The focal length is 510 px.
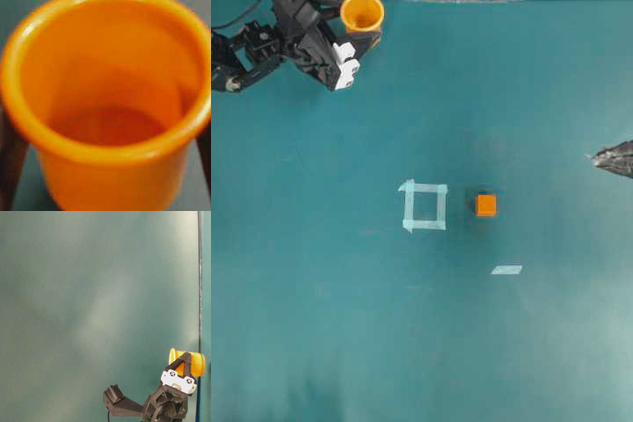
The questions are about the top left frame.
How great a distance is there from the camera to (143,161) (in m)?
0.116

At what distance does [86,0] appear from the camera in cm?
14.0

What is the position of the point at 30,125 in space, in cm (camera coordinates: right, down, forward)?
(-1.8, 0.5, 12.1)

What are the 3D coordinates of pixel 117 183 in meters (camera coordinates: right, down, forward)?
(0.003, 0.019, 0.125)

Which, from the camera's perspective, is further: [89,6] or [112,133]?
[112,133]

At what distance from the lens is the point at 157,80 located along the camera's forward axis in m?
0.158

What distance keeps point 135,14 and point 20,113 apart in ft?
0.148

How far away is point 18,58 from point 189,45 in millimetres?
46

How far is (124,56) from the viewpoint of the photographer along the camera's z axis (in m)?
0.156

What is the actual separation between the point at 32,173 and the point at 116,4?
0.080m

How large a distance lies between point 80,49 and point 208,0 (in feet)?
0.351

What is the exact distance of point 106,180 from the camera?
12.3cm

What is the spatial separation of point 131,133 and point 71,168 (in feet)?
0.182

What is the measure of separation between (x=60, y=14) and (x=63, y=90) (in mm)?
28

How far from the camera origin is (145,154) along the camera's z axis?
11.6cm

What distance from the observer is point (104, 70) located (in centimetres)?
16.0

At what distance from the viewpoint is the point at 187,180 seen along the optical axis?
0.188m

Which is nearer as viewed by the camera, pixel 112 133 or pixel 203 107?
pixel 203 107

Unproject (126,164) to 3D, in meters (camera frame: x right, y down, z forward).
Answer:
(0.005, 0.013, 0.115)

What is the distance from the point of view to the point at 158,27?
0.144m
